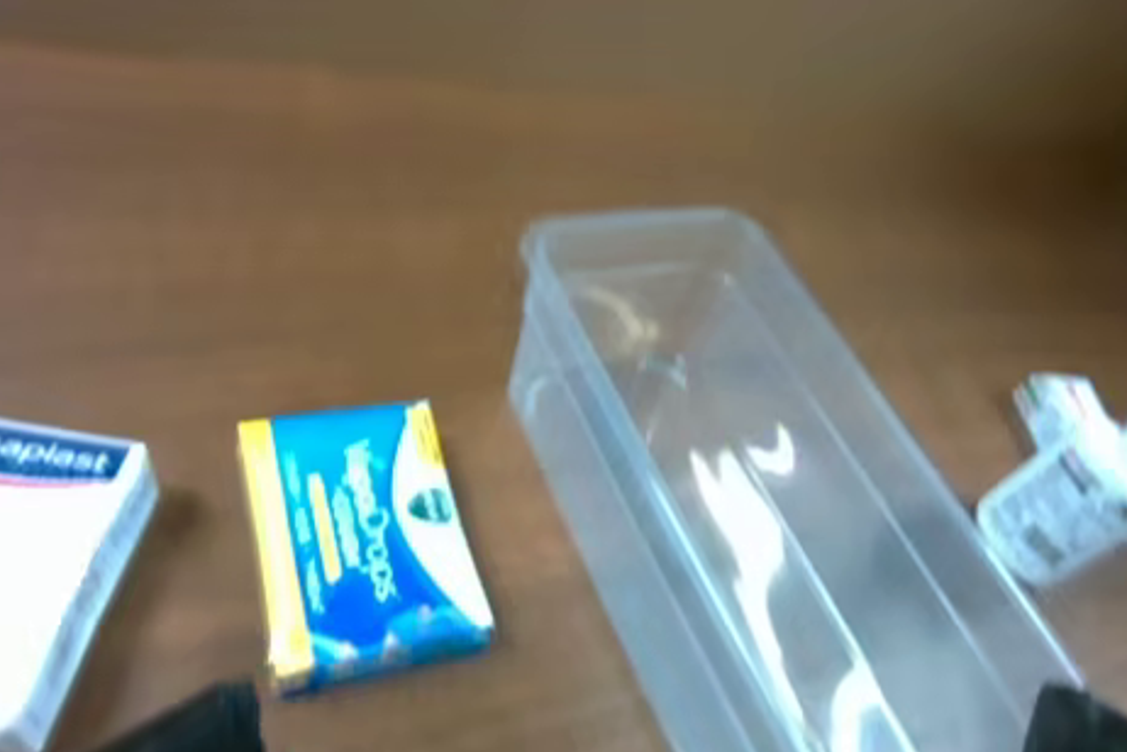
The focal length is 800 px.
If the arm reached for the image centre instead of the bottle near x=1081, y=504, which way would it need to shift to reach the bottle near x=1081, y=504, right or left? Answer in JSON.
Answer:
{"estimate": "right"}
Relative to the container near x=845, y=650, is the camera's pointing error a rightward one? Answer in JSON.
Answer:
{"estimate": "no"}
